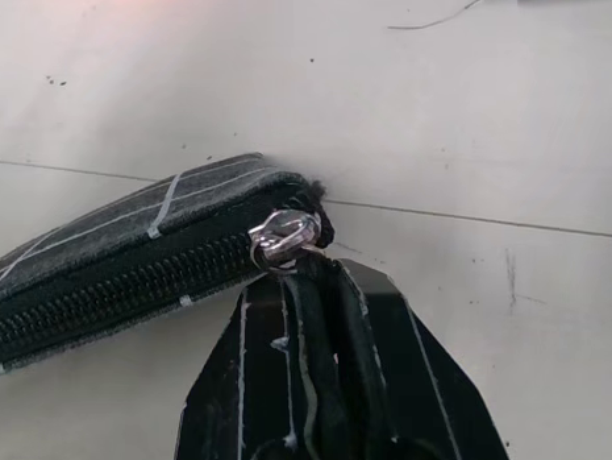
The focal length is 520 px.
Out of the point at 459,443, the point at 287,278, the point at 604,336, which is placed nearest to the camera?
the point at 459,443

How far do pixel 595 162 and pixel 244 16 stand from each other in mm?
171

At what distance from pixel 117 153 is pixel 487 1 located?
17.9 cm

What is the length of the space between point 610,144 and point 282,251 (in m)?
0.158

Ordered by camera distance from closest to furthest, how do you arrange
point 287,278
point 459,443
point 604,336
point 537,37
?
1. point 459,443
2. point 287,278
3. point 604,336
4. point 537,37

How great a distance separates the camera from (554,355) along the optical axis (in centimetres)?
16.7

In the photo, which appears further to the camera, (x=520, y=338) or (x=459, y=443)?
(x=520, y=338)

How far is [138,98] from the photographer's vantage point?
24.5 centimetres

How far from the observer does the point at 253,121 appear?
0.228 metres

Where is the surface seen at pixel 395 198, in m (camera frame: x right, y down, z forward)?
(0.033, -0.012, 0.200)

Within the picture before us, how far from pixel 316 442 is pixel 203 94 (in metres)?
0.206

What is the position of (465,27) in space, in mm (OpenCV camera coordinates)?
(69, -88, 232)

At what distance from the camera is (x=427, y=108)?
21.6 cm

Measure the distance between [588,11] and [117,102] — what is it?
212mm

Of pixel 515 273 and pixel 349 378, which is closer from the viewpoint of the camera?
pixel 349 378

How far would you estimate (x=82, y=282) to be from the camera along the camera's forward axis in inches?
3.90

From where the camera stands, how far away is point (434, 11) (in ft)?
0.784

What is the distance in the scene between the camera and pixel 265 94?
9.20 inches

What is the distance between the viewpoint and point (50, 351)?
0.105 metres

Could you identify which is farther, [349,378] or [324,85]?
[324,85]

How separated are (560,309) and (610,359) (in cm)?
1.9

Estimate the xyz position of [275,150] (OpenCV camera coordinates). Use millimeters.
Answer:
(-13, -33, 218)

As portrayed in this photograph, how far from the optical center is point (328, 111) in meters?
0.223
